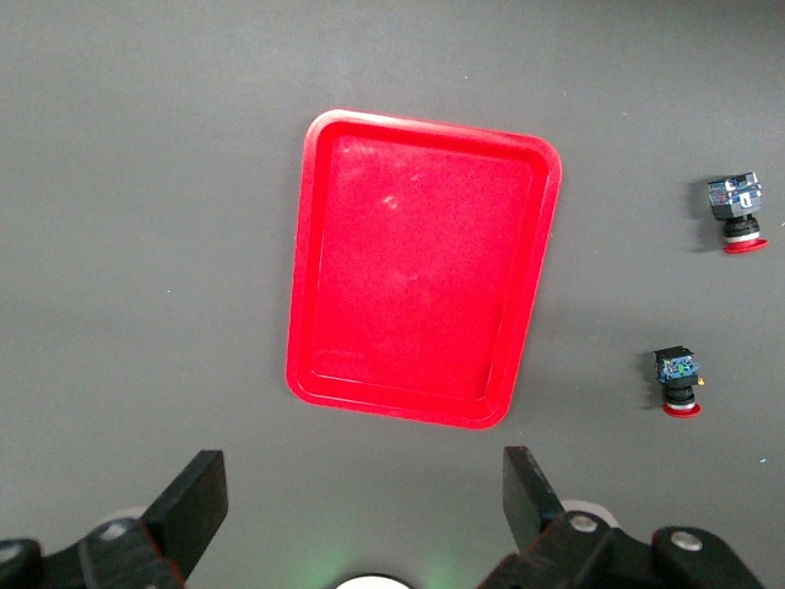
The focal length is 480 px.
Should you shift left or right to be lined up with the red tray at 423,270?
right
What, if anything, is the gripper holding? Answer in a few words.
Nothing at all
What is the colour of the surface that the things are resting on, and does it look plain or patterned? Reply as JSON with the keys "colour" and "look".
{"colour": "grey", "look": "plain"}
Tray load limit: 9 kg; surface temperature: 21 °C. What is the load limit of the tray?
The tray's load limit is 9 kg.
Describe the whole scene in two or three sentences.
A red tray with rounded corners and nothing in it lies on a plain grey surface. To its right are two small devices with dark bodies, bluish parts and red round ends. Black gripper fingers reach in from the bottom left and bottom right.
